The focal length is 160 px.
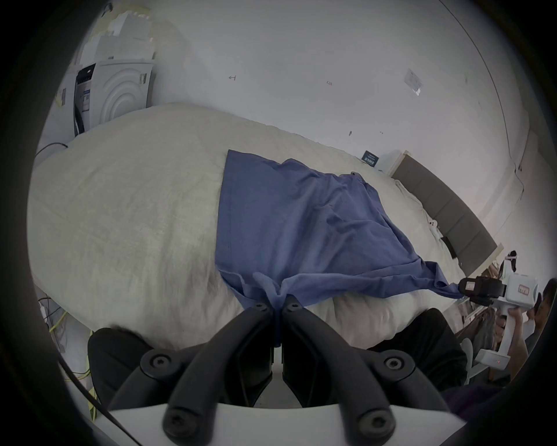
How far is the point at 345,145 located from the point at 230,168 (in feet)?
3.920

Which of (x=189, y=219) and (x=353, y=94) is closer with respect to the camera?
(x=189, y=219)

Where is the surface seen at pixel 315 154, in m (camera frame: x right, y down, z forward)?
(0.179, -0.340, 0.752)

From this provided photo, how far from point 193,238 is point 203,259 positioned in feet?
0.123

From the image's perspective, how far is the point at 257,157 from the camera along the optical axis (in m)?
0.445

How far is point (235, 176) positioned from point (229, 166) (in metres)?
0.043

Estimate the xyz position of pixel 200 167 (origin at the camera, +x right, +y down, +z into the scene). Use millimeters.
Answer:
(-181, -129, 337)

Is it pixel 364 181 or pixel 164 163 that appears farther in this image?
pixel 364 181

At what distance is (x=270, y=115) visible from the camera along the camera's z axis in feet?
3.347

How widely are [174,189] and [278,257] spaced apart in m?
0.227

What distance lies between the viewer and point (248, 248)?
0.773ft

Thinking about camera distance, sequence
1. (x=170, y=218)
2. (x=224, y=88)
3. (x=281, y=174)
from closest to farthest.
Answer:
(x=170, y=218)
(x=281, y=174)
(x=224, y=88)

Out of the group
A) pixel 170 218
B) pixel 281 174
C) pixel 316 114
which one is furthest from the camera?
pixel 316 114

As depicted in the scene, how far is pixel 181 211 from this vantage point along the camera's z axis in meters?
0.240

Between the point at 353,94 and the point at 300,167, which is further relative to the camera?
the point at 353,94

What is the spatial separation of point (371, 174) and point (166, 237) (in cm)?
116.1

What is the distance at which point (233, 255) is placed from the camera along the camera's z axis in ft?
0.723

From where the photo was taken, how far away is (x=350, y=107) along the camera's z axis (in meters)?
0.981

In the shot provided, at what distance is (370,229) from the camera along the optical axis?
35.4cm

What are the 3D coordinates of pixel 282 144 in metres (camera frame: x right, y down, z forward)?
(0.016, -0.353, 0.679)

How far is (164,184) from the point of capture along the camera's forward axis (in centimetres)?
26.4

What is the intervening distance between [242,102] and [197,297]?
4.011 feet

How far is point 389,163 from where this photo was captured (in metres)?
1.306
